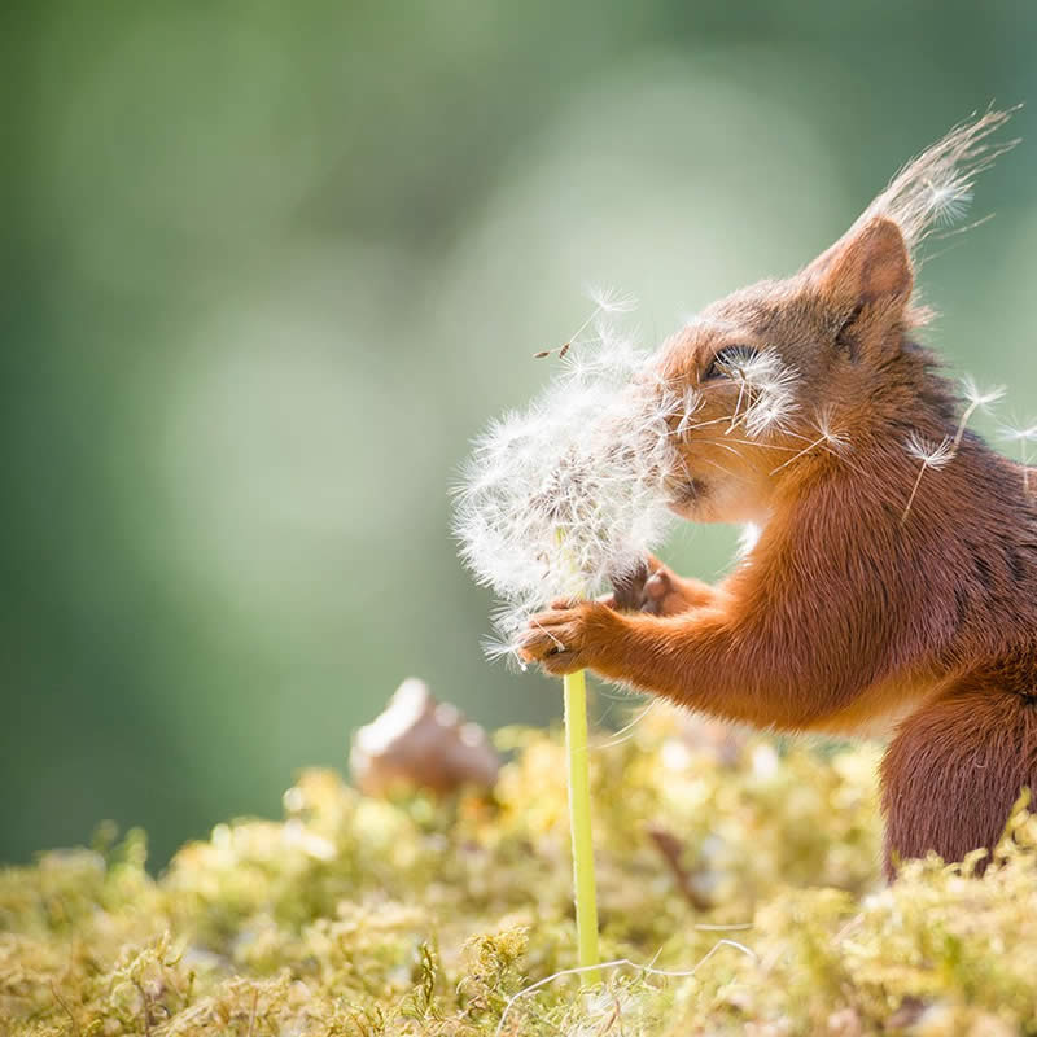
1. In this picture, how far from the camera is the green dandelion stem at (581, 813), in centimeters? Return JSON.
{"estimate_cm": 37.7}
2. In this photo, does the red squirrel at (928, 578) lie less than 60 centimeters from the point the shot was taken from? Return JSON.
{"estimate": true}
3. What distance separates the spot at (948, 473) from the camera, in centimeters? Return JSON.
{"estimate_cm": 42.0}
4. From the camera's point of view, which is nearer: the brown object on moss at (421, 748) or the spot at (586, 535)? Return JSON.
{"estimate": "spot at (586, 535)"}
5. distance camera the spot at (918, 421)
In centimeters, please. Return JSON.
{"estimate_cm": 43.4}
